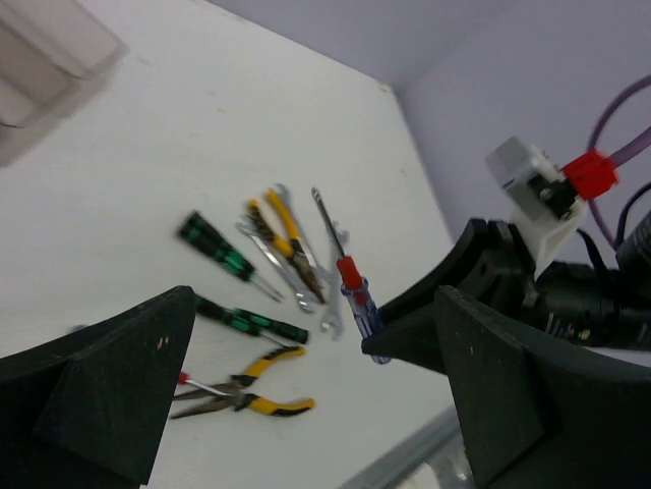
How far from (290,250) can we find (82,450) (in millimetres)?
418

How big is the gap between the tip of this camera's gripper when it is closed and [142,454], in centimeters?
7.3

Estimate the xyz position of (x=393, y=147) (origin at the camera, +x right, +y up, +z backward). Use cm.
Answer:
(13.4, 21.2, -81.7)

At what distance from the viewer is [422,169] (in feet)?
2.890

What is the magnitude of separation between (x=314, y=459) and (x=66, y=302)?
28.9 centimetres

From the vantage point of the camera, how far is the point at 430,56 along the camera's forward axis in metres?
0.911

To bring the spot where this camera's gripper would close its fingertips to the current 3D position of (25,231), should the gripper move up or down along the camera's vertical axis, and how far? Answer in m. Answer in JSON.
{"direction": "up", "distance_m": 0.031}

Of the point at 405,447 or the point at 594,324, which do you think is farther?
the point at 405,447

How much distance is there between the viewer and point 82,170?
0.359 meters

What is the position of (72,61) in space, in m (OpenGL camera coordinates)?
(-0.253, 0.187, -0.389)

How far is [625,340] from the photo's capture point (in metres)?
0.239

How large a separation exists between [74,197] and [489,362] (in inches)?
14.54

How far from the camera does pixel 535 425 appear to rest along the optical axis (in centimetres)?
7.6

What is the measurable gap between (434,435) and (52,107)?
0.611 metres

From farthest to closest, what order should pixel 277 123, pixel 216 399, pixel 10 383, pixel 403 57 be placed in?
pixel 403 57 > pixel 277 123 > pixel 216 399 > pixel 10 383

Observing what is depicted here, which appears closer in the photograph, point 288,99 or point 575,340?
point 575,340

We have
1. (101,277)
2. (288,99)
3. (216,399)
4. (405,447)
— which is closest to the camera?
(101,277)

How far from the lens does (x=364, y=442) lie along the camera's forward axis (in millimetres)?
481

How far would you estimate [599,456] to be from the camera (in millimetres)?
62

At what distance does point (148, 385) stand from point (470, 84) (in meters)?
0.936

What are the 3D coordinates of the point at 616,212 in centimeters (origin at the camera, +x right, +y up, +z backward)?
(52.0, 6.8, -70.7)

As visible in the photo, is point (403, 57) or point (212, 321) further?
point (403, 57)

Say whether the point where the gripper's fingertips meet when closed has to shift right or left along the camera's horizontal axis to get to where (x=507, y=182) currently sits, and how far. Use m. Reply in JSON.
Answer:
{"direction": "right", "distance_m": 0.098}

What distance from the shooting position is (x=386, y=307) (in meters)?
0.294

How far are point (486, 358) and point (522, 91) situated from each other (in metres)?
0.865

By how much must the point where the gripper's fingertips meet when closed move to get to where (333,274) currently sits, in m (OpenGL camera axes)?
(0.013, -0.017, -0.399)

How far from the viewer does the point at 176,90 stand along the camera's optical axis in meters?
0.469
